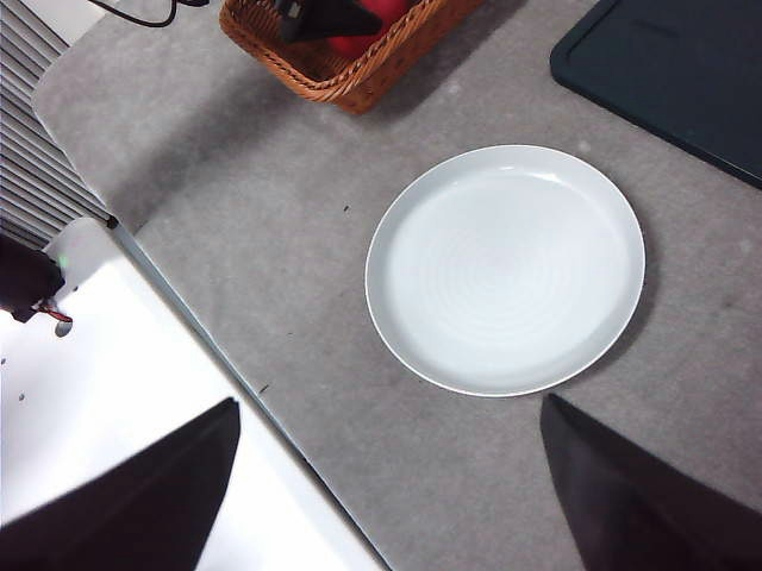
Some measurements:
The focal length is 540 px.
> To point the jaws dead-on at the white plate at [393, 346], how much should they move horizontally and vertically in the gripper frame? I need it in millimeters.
Go 2 mm right and 100 mm down.
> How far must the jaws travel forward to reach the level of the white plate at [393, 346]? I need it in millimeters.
It's 220 mm.
